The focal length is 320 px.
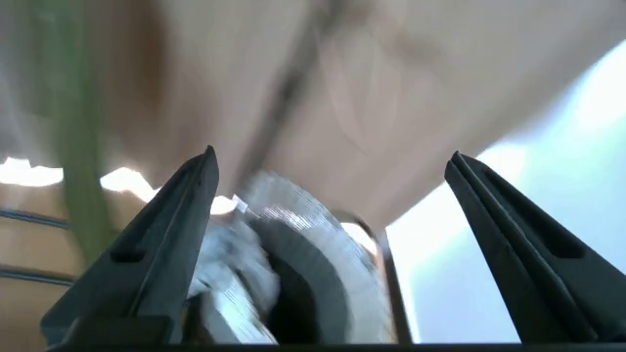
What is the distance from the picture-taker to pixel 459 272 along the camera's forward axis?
103.2 cm

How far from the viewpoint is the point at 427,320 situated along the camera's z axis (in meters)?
1.110

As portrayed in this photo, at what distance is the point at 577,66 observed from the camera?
0.766m

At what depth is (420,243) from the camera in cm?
119.7

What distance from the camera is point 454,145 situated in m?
1.048

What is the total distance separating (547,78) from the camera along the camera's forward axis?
816 mm

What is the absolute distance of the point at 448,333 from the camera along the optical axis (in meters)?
1.032
